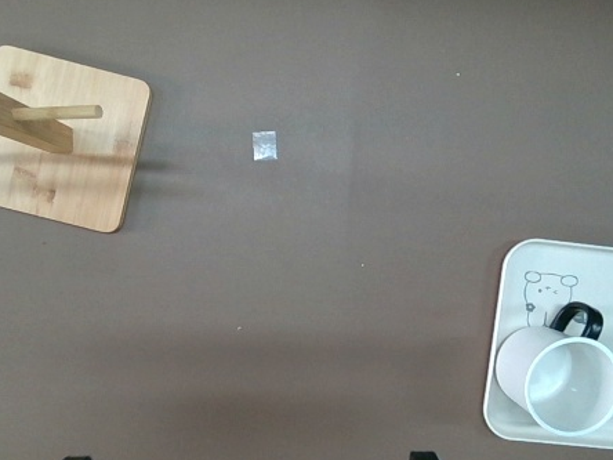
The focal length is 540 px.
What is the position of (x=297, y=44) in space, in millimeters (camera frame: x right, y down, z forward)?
(-10, -190, 563)

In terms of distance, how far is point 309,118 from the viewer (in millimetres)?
565

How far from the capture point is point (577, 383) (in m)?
0.57

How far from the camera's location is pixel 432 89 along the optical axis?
57.3 centimetres

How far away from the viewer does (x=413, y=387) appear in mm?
573

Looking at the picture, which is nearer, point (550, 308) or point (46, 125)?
point (46, 125)

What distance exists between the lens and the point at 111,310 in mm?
551

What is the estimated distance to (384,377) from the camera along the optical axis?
571 mm

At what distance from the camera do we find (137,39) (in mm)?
553

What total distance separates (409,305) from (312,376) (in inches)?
5.04

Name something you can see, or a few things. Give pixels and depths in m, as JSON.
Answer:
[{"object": "cup", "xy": [572, 383], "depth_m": 0.577}, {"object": "tray", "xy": [510, 311], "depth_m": 0.579}]

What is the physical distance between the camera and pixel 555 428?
505 mm

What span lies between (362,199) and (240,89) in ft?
0.56

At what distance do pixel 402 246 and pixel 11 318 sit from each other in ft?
1.37

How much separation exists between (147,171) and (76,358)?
0.21 meters

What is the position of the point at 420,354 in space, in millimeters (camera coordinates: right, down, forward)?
(123, 135, 574)
